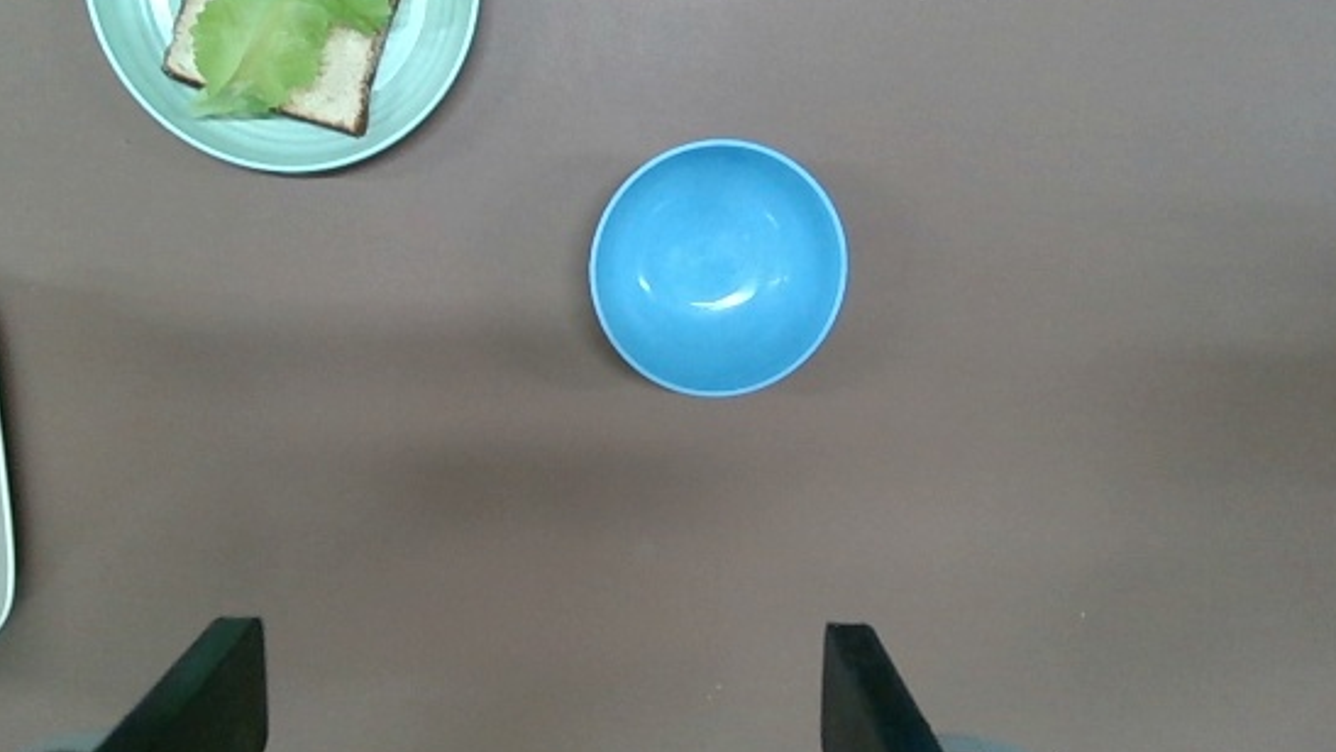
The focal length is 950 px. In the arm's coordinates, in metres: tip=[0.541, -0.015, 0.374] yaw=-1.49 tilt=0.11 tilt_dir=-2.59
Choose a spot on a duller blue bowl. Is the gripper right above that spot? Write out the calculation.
Duller blue bowl: at (719, 264)
Spot straight below the gripper: (554, 270)
Offset right in the picture ≈ 0.093 m
Offset up in the picture ≈ 0.003 m
Picture right, in the arm's axes = (cos(yaw), sin(yaw)) = (cos(-1.49), sin(-1.49)) = (0.081, -0.997)
Picture up, in the arm's axes = (-sin(yaw), cos(yaw)) = (0.997, 0.081)
Move = offset right × picture right + offset up × picture up = 0.093 × (0.081, -0.997) + 0.003 × (0.997, 0.081) = (0.011, -0.092) m
Target = tip + move = (0.541, -0.015) + (0.011, -0.092) = (0.552, -0.107) m
Distance to move = √(0.011² + (-0.092)²) = 0.093 m
Lined up (within 0.02 m)? 0.093 ≥ 0.02, so no
